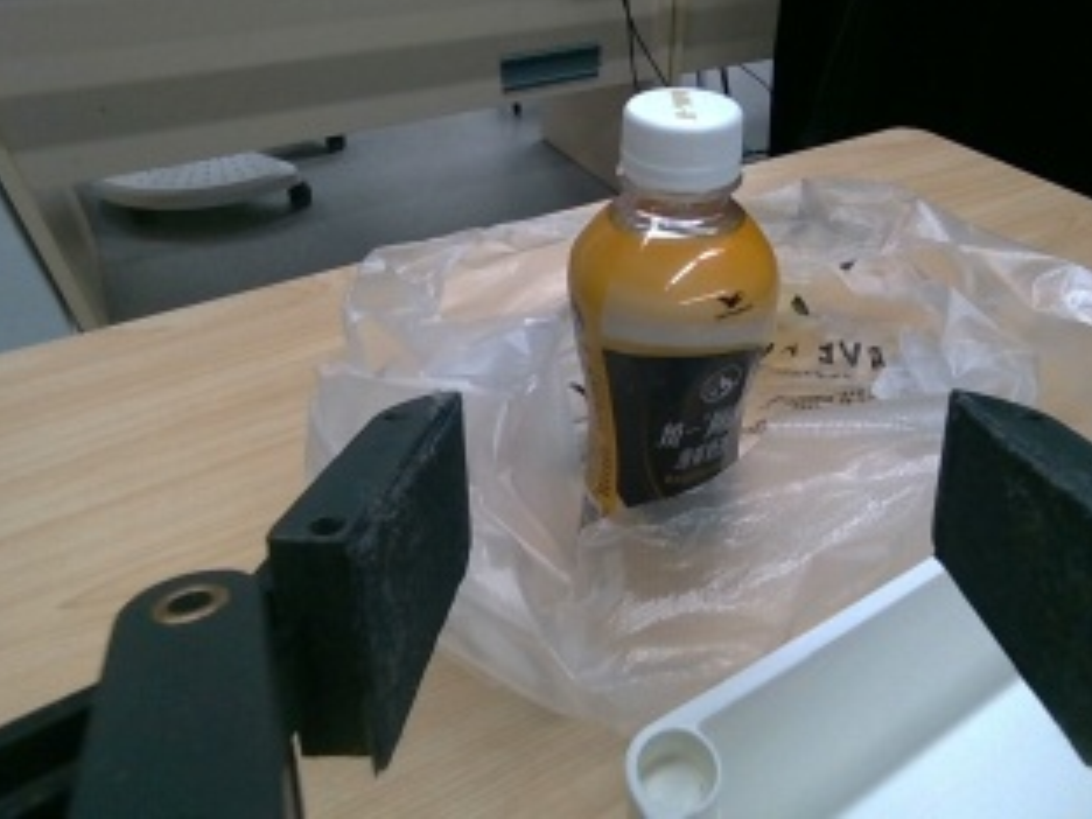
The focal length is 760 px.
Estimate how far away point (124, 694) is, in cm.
5.5
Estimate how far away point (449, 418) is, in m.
0.10
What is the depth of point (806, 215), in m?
0.33
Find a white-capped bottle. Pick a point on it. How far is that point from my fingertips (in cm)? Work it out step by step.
Where the fingertips would meet: at (688, 449), depth ≈ 11.4 cm
White-capped bottle: at (673, 313), depth ≈ 19.2 cm
Ahead = object depth - fingertip depth = 19.2 - 11.4 = 7.8 cm
Right of the fingertips ≈ 0.3 cm
Down from the fingertips ≈ -2.9 cm
Total distance = √(ahead² + right² + down²) = √(7.8² + 0.3² + (-2.9)²) = 8.3 cm
